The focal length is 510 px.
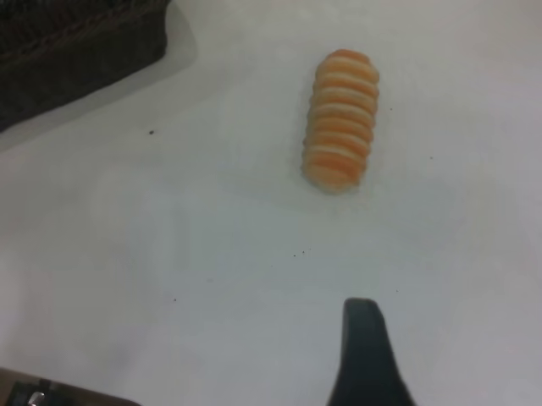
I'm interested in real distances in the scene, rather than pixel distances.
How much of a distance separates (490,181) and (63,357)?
1.360 feet

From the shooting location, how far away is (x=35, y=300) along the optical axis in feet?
1.507

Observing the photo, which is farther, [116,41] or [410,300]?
[116,41]

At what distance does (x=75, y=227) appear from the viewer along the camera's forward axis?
0.485 m

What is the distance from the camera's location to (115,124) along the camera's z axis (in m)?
0.529

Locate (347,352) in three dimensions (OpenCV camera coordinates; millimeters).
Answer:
(16, 28, 99)

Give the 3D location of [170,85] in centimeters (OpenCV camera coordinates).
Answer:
(-10.1, -12.8, 54.5)

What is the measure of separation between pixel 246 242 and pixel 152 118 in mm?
168

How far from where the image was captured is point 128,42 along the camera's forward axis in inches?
19.53

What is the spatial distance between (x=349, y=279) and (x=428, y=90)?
8.67 inches

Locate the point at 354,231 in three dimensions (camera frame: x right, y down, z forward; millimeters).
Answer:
(81, 22, 475)

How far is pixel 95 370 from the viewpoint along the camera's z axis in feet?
1.424

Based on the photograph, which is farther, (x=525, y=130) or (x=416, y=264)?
(x=525, y=130)

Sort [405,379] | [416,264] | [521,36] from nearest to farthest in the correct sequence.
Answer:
[405,379] → [416,264] → [521,36]

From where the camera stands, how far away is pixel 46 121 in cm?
53.2

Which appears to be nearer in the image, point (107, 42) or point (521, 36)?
point (107, 42)

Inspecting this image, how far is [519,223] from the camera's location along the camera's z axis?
473mm

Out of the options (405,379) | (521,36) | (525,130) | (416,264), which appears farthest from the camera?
(521,36)

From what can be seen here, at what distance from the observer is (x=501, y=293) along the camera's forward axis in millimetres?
448

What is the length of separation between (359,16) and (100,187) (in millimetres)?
334

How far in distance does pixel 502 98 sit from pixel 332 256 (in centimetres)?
24.4

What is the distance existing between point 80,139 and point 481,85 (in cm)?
41.2

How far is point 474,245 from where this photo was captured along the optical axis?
0.466 metres
